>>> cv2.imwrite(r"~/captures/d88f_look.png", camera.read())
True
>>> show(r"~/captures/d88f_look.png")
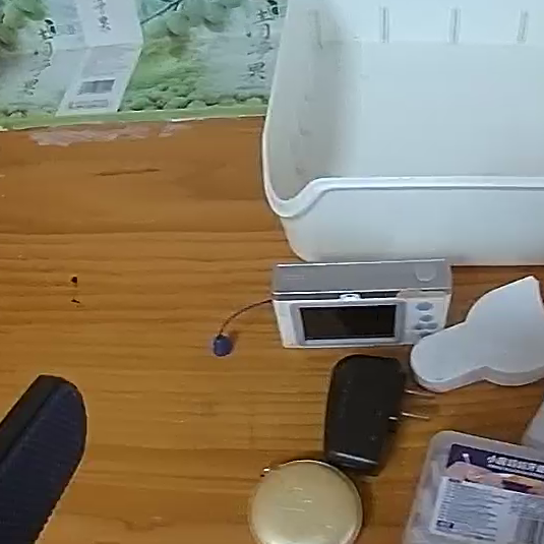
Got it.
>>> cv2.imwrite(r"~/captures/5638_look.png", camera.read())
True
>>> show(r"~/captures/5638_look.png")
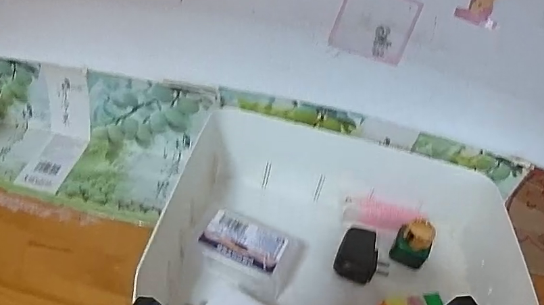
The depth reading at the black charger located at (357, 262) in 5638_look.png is 38.2cm.
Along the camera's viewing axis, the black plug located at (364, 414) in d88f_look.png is 29.1cm out.
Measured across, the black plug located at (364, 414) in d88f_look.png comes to 3.7cm.
